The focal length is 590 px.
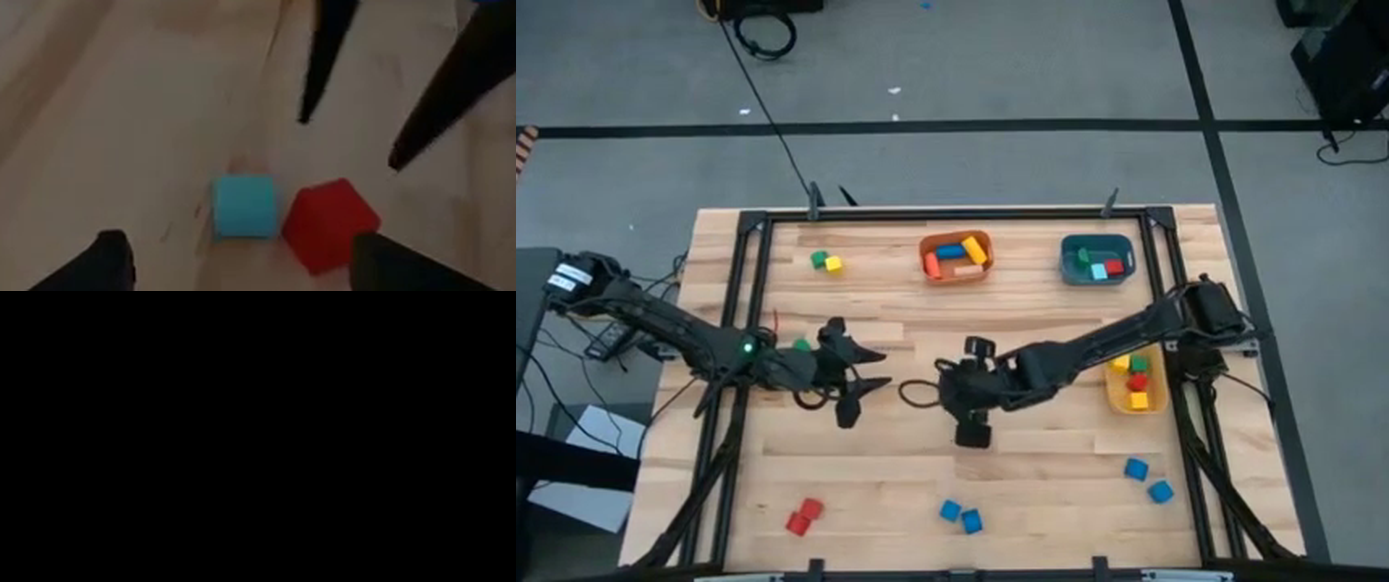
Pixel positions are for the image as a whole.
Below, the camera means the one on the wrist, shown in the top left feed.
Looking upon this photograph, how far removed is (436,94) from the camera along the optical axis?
20.8cm

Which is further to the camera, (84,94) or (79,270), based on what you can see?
(84,94)

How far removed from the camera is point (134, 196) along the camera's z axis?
290 millimetres

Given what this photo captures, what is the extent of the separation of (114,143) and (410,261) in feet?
0.793

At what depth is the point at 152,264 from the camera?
0.264 m

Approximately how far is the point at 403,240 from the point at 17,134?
20.8cm

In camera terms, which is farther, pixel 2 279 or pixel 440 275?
pixel 2 279

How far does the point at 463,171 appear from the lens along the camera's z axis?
36.0cm

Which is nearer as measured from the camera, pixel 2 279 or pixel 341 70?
pixel 2 279

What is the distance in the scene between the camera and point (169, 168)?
30.9 centimetres

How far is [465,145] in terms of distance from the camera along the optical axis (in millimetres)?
378

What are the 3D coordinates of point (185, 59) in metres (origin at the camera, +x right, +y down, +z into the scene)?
(-0.047, -0.055, 0.381)

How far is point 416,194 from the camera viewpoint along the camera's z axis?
13.26 inches

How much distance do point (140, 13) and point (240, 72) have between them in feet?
0.283

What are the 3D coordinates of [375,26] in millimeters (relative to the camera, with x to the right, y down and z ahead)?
(87, -89, 461)

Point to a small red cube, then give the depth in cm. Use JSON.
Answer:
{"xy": [330, 224], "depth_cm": 26.4}

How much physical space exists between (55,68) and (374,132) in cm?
19.5

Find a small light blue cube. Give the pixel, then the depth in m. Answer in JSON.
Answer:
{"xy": [245, 203], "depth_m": 0.282}

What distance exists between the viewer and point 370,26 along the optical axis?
45.9 cm
